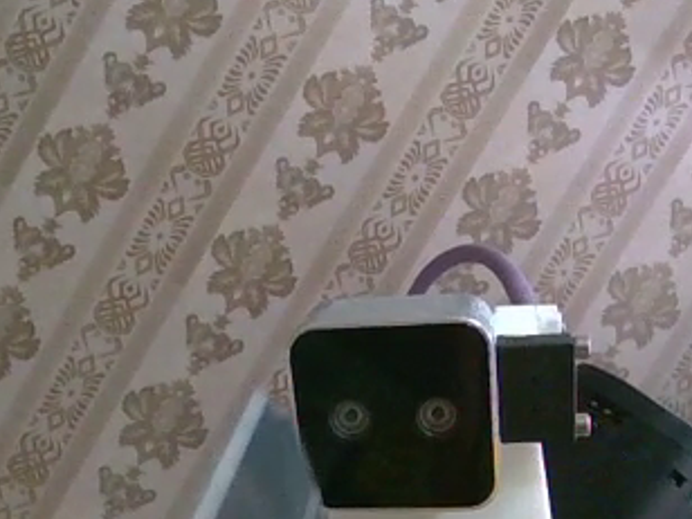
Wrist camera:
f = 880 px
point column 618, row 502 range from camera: 24.2 centimetres
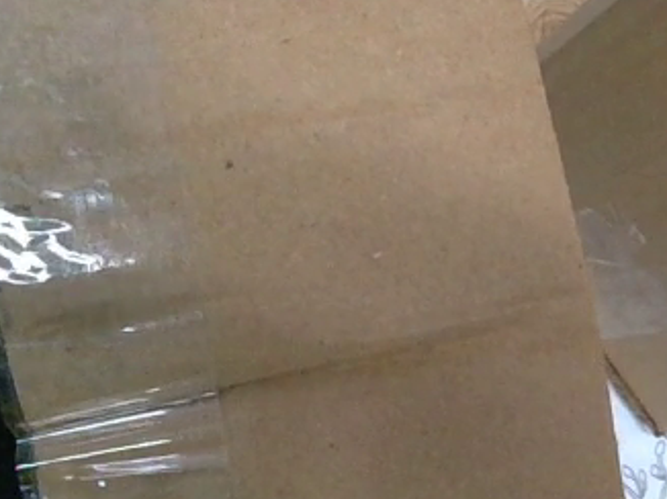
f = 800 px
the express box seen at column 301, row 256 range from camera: 8.9 centimetres
